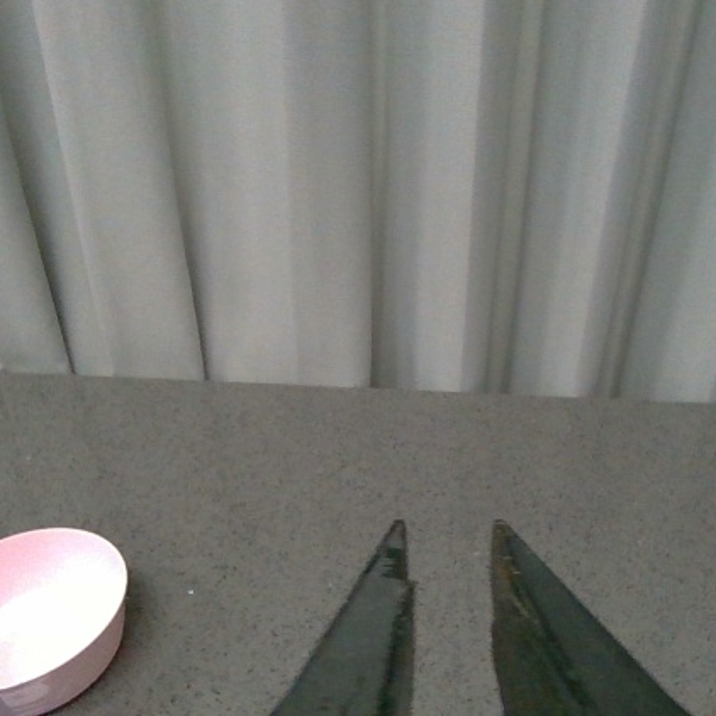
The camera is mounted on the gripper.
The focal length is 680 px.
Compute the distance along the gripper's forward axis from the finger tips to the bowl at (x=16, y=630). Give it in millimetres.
Approximately 217 millimetres.
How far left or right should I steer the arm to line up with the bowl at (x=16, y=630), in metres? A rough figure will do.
Should be 0.24 metres left.
